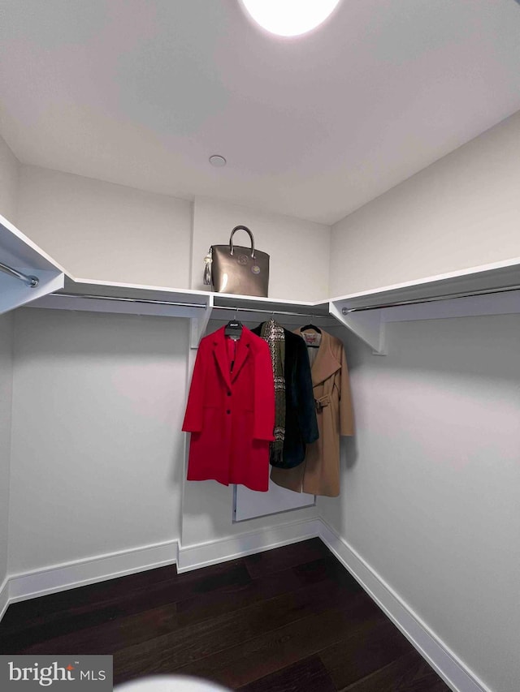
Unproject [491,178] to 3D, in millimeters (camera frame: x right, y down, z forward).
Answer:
(980, -710, 1134)

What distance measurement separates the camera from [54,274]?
1.09 metres

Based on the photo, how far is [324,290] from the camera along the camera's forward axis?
2.09 meters

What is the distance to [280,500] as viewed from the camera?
198 centimetres

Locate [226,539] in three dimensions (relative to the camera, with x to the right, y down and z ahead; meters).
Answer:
(-0.23, 1.32, 1.81)

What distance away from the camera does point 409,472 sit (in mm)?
1438

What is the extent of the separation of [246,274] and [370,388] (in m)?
1.05

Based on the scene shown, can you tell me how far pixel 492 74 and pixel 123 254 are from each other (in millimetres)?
1849

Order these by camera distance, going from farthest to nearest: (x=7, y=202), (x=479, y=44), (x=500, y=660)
(x=7, y=202) > (x=500, y=660) > (x=479, y=44)

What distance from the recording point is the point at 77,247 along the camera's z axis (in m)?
1.57

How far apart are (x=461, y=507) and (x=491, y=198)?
4.47 feet

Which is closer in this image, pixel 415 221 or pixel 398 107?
pixel 398 107

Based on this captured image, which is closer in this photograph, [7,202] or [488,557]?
[488,557]

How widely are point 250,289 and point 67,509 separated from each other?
5.55ft

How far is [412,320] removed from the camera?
1.43 meters

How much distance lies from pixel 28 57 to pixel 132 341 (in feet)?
4.01

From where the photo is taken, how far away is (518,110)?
1.06 meters

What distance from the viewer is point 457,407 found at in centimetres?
124

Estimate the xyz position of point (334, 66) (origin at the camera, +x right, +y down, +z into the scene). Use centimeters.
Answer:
(26, -97, 93)

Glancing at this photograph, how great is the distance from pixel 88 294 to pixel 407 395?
1.78 m

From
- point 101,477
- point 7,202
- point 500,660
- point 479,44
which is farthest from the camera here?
point 101,477

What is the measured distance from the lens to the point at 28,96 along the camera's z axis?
1.07m

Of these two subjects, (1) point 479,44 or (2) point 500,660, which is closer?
(1) point 479,44
